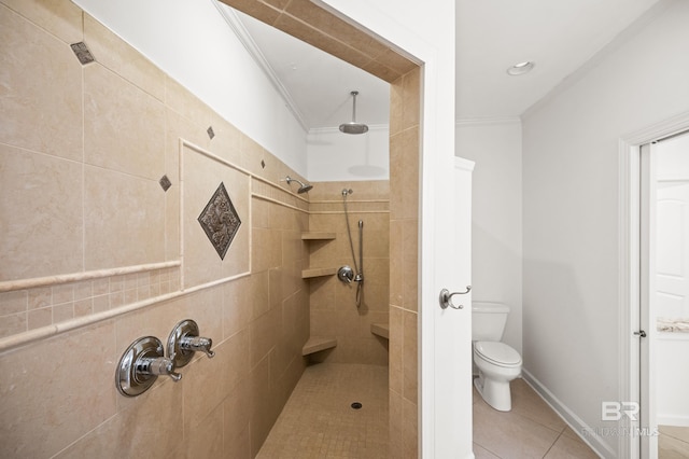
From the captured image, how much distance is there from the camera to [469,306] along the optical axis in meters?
1.39

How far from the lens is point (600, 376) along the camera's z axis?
1622mm

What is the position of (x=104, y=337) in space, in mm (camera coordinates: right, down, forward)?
(-659, 298, 693)

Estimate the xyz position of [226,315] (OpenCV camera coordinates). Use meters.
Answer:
(-0.59, 0.43, 1.25)

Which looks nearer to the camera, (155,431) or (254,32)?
(155,431)

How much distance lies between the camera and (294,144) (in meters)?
2.40

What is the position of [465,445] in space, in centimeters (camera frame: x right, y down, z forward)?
(64, 114, 133)

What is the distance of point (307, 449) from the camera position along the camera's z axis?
1.62 metres

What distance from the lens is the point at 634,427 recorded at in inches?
55.0

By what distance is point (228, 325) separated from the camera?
127 centimetres

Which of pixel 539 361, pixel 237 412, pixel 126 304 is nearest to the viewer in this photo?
pixel 126 304

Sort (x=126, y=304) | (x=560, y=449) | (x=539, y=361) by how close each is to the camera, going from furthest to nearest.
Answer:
(x=539, y=361) → (x=560, y=449) → (x=126, y=304)

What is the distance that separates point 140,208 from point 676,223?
11.2ft

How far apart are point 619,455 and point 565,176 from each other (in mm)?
1801

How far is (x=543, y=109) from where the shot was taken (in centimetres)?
226

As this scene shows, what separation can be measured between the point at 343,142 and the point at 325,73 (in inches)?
38.7

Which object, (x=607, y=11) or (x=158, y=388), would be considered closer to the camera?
(x=158, y=388)

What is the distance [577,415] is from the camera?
1782mm

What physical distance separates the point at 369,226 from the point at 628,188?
1913 mm

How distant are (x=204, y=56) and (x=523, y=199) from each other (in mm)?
2837

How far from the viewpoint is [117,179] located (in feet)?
2.39

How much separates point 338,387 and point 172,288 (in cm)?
196

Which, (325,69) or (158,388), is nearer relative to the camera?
(158,388)
